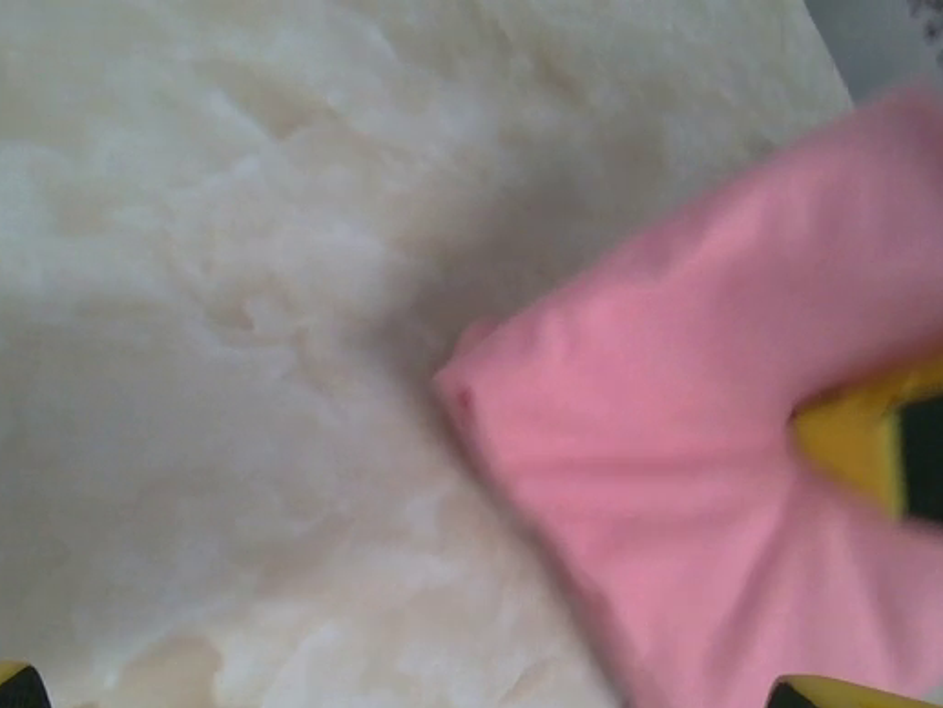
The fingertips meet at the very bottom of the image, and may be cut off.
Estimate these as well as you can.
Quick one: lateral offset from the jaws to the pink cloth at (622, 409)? Measured sideways from the fingers, the position of the pink cloth at (622, 409) is 7 centimetres to the right.
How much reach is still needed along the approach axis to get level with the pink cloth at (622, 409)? Along where the gripper points, the separation between its tips and the pink cloth at (622, 409) is 13 centimetres.
